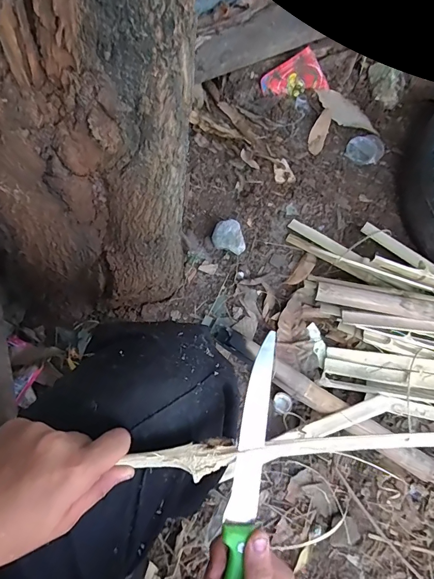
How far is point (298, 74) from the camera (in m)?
1.007
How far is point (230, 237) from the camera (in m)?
0.853
